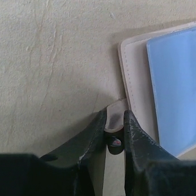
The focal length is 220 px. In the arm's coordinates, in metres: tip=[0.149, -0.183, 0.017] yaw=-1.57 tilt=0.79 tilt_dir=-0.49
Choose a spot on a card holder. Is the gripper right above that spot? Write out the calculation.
Card holder: pixel (179, 81)
Spot straight below the gripper: (111, 112)
Error right in the image ≈ 0.049 m
Error up in the image ≈ 0.020 m
Image right, in the arm's axes = (cos(yaw), sin(yaw)) = (cos(-1.57), sin(-1.57)) = (0.001, -1.000)
Image up, in the arm's axes = (-sin(yaw), cos(yaw)) = (1.000, 0.001)
Move = error right × image right + error up × image up = 0.049 × (0.001, -1.000) + 0.020 × (1.000, 0.001) = (0.020, -0.049) m
Target = tip + move = (0.149, -0.183) + (0.020, -0.049) = (0.169, -0.232) m
Length of the move = √(0.020² + (-0.049)²) = 0.053 m
Lined up (within 0.02 m)? 0.053 ≥ 0.02, so no
